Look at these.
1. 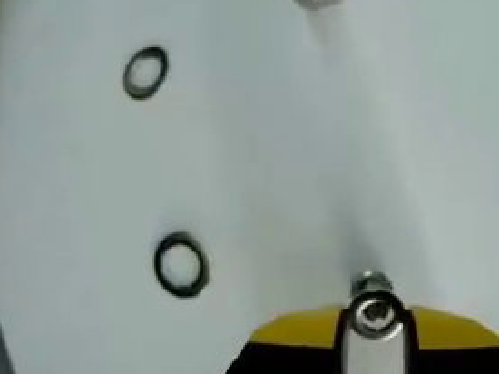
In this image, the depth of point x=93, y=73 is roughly 0.245 m.
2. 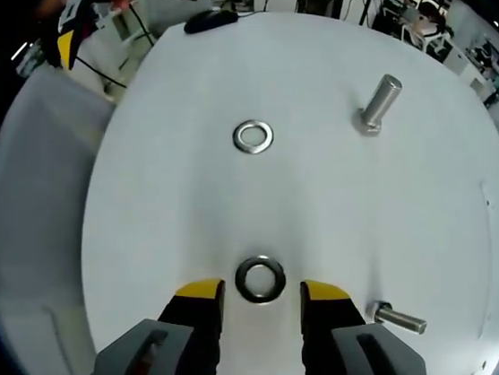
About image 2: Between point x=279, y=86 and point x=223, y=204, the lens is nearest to point x=223, y=204.
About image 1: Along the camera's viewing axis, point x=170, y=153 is 0.218 m out.
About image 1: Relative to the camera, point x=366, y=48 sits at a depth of 0.195 m.
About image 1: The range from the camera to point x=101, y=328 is 0.216 m.
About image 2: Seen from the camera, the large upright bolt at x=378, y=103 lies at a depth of 0.126 m.
